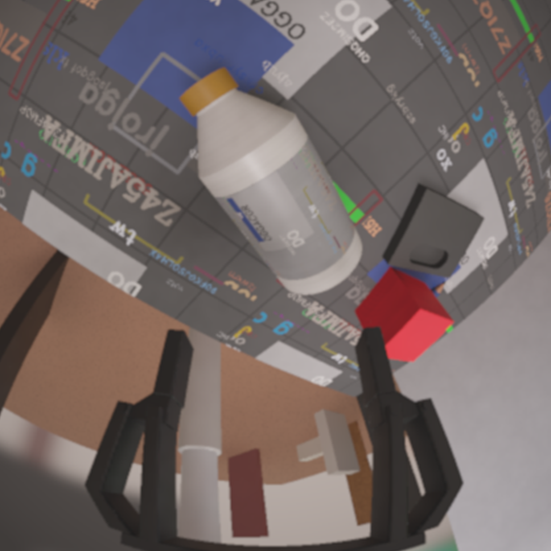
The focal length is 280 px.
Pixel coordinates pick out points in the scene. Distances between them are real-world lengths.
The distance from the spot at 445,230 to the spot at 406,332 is 10.0 cm.
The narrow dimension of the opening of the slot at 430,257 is 2.2 cm.
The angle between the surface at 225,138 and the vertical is 53 degrees.
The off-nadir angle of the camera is 38 degrees.
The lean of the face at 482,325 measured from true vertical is 0 degrees.
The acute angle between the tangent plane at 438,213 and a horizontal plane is 0 degrees.
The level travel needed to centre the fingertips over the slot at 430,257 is 16.5 cm.
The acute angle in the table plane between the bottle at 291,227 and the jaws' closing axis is 60 degrees.
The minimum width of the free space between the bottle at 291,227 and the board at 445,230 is 5.7 cm.
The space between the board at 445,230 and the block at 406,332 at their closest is 0.8 cm.
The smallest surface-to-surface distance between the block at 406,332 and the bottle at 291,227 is 7.9 cm.
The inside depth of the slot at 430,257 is 0.8 cm.
